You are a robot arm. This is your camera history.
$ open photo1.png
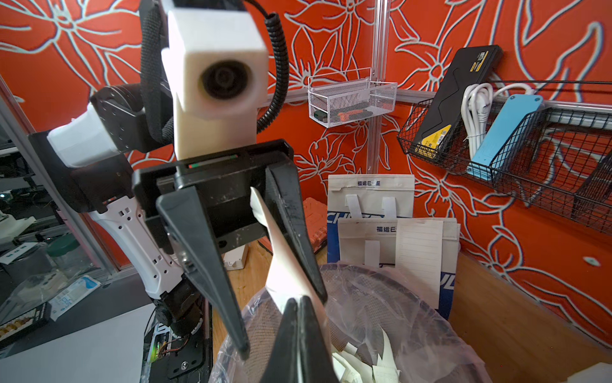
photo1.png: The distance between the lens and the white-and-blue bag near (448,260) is 36 centimeters.
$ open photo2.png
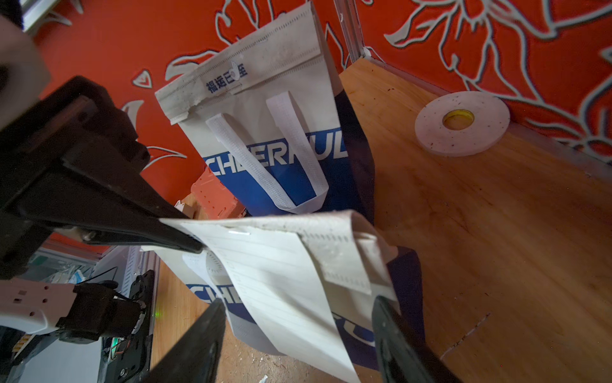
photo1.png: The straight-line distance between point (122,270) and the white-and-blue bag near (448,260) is 91 centimeters.
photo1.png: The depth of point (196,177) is 13 centimeters.
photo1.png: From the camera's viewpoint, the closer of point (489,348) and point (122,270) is point (489,348).
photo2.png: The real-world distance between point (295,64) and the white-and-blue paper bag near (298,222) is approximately 15 centimeters.
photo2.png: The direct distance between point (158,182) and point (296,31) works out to 64 centimeters.
